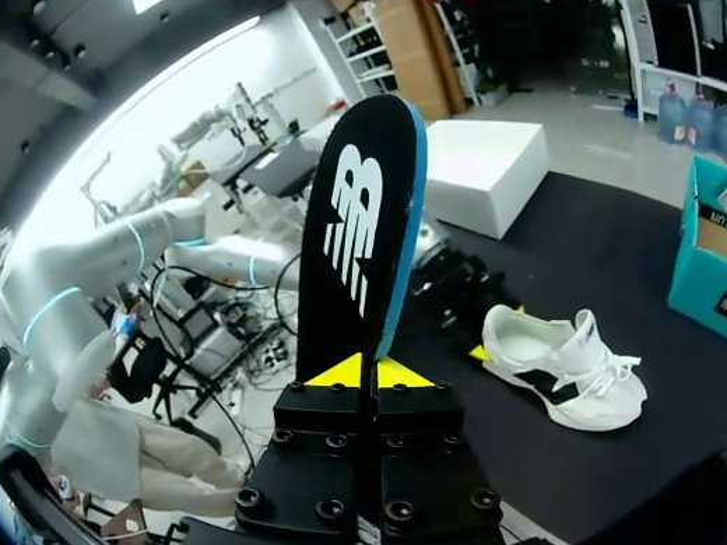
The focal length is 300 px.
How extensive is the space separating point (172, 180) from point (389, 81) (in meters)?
4.375

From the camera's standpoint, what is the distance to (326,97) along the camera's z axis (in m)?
4.461

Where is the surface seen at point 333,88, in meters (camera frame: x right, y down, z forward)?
(-0.551, -3.196, 4.453)

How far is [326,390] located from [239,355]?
2017 millimetres

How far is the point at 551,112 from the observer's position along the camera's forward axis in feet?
7.366

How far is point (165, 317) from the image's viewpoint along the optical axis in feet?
6.071

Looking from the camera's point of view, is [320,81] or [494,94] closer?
[494,94]

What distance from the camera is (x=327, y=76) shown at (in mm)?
4293

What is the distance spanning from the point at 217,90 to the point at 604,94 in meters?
5.314

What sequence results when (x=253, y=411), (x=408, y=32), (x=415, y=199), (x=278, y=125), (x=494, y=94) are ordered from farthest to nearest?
(x=278, y=125) → (x=494, y=94) → (x=408, y=32) → (x=253, y=411) → (x=415, y=199)

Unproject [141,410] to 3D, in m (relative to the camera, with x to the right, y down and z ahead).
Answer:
(-2.085, 1.347, 1.989)

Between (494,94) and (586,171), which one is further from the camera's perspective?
(494,94)

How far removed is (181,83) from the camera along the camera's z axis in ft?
10.491

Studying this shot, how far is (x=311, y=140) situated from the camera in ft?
5.554

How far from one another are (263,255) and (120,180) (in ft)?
14.994

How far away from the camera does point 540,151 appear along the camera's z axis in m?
0.602

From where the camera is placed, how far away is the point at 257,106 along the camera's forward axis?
3404 mm

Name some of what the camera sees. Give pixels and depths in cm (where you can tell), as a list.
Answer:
- insole [357, 242]
- sneaker [565, 366]: 29.4 cm
